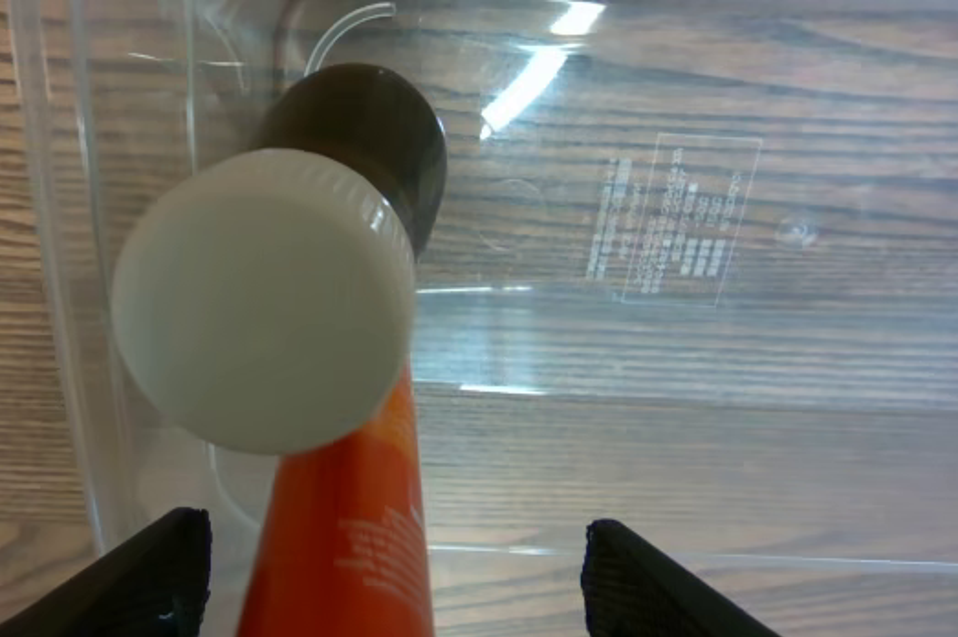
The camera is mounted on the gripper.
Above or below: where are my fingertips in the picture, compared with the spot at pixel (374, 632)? above
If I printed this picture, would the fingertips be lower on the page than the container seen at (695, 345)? yep
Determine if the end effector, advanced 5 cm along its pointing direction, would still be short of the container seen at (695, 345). yep
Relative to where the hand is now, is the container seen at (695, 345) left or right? right
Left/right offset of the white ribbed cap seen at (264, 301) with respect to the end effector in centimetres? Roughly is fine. left by 1 cm
